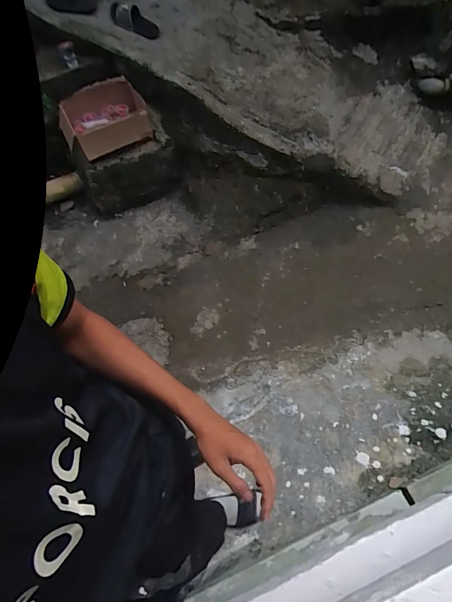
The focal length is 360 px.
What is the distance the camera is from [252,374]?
158.7 centimetres

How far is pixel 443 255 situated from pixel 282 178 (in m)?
0.880

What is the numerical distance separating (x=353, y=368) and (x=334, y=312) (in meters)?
0.275

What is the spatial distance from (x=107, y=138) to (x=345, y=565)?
1.631m

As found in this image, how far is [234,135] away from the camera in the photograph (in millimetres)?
1635

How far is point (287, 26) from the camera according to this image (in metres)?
1.737

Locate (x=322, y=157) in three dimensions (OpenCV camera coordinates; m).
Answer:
(0.465, -0.686, 1.715)

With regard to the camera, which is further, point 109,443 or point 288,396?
point 288,396

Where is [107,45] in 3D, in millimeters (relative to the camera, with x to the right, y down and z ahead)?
(-498, -1070, 1500)

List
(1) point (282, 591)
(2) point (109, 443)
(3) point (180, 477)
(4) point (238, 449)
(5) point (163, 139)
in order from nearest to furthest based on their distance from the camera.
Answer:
(2) point (109, 443)
(4) point (238, 449)
(3) point (180, 477)
(1) point (282, 591)
(5) point (163, 139)

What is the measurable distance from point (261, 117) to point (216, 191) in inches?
15.41

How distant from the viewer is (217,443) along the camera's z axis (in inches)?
19.53

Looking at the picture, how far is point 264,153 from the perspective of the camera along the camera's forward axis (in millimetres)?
1679

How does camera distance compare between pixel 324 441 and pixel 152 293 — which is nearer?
pixel 324 441

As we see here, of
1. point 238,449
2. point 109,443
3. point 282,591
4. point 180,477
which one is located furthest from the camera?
point 282,591

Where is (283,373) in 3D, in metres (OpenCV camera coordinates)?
(0.253, 0.321, 1.579)

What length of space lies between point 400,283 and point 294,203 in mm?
643

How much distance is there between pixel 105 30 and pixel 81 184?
0.659 meters

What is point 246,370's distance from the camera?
1592 millimetres

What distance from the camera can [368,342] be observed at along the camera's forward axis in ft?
5.330

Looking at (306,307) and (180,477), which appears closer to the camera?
(180,477)

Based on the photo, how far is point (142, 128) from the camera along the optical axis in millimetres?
1508

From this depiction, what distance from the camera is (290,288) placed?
5.785 ft
